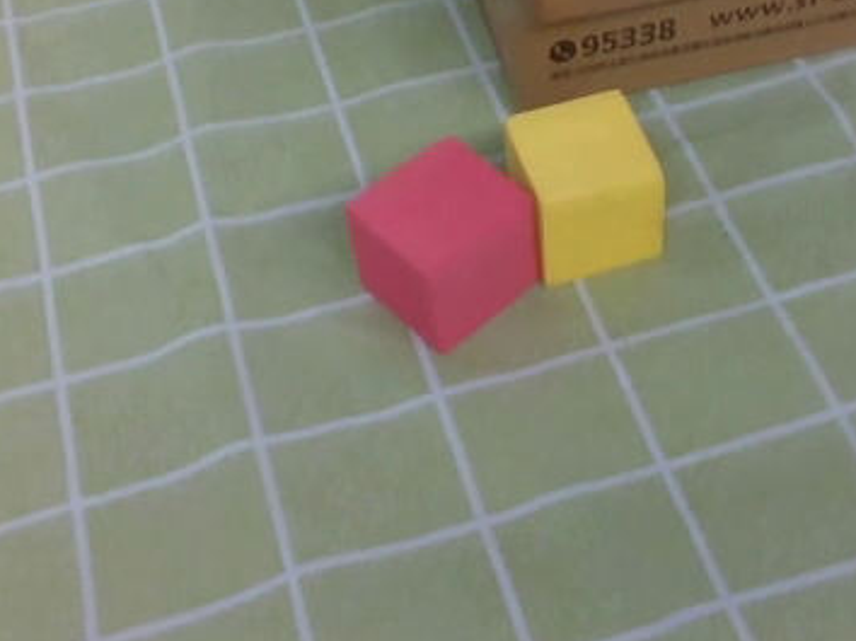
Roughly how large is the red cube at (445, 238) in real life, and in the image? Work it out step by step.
True span: about 5.0 cm
Opposite edges: (391, 171), (502, 309)
Apparent span = sqrt((502 - 391)^2 + (309 - 171)^2) = 177 px
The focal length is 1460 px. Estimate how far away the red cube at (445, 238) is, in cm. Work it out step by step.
Distance from the camera = focal length * true span / apparent span = 1460 * 5.0 / 177 = 41.2 cm
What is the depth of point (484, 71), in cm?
48.5
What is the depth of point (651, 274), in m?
0.42
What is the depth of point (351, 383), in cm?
40.0
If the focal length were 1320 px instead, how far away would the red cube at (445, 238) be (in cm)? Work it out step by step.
Distance from the camera = focal length * true span / apparent span = 1320 * 5.0 / 177 = 37.3 cm
